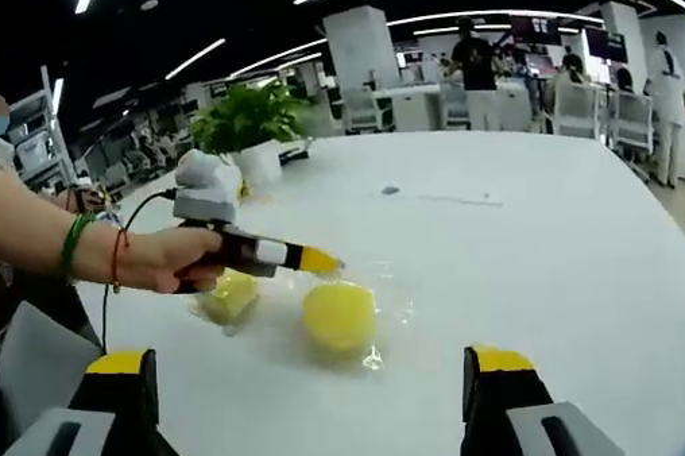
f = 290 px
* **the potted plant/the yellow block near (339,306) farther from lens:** the potted plant
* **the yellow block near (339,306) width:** 7 centimeters
